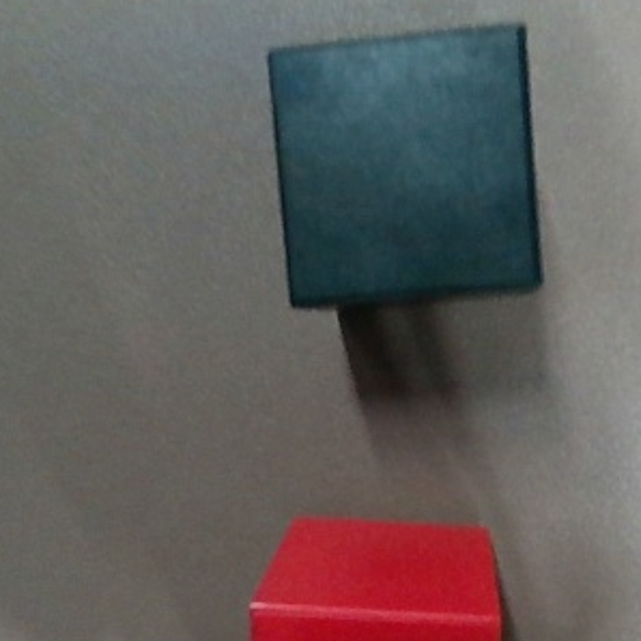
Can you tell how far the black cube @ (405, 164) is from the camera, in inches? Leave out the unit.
4.0
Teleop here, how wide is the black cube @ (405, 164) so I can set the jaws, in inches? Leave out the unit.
1.2
